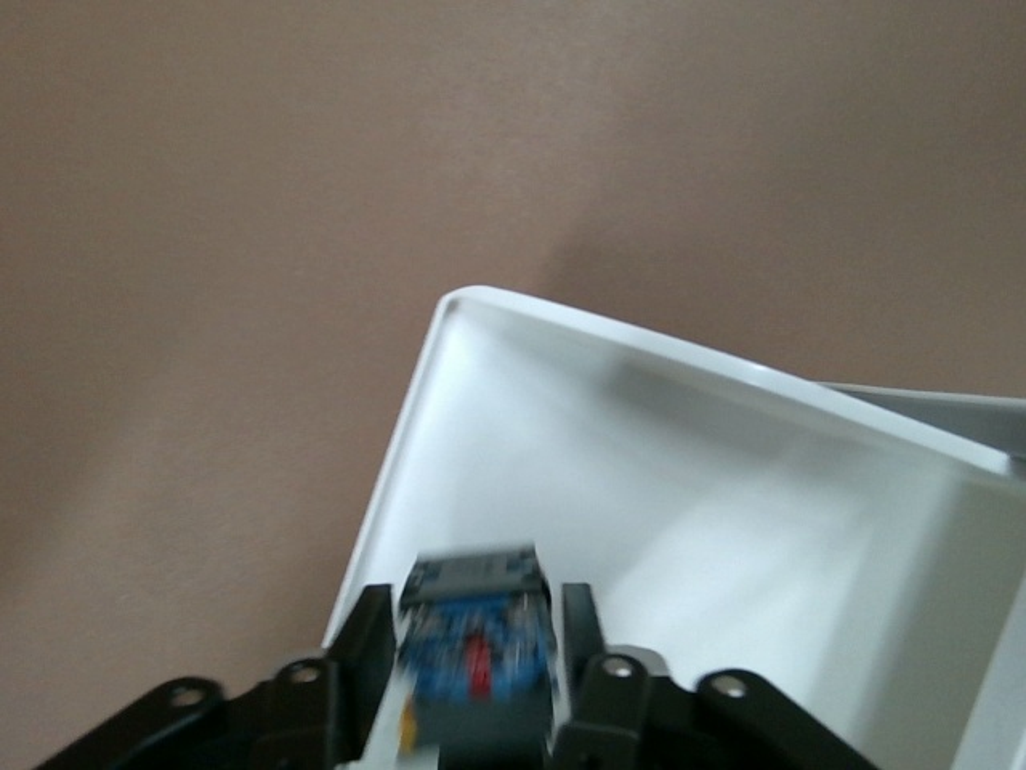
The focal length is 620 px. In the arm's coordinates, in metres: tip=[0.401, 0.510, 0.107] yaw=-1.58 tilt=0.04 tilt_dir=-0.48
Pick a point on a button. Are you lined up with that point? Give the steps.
Button: pixel (475, 640)
Where the gripper would land: (476, 613)
Error right in the image ~ 0.001 m
Error up in the image ~ 0.007 m (measured in the arm's xy plane; from this camera angle, the point appears below the landing spot)
Image right, in the arm's axes = (cos(yaw), sin(yaw)) = (cos(-1.58), sin(-1.58)) = (-0.009, -1.000)
Image up, in the arm's axes = (-sin(yaw), cos(yaw)) = (1.000, -0.009)
Move = error right * image right + error up * image up = 0.001 * (-0.009, -1.000) + 0.007 * (1.000, -0.009) = (0.007, -0.001) m
New position = tip + move = (0.401, 0.510) + (0.007, -0.001) = (0.408, 0.509) m
Distance to move = sqrt(0.007**2 + (-0.001)**2) = 0.007 m
Lined up (within 0.02 m)? 0.007 < 0.02, so yes
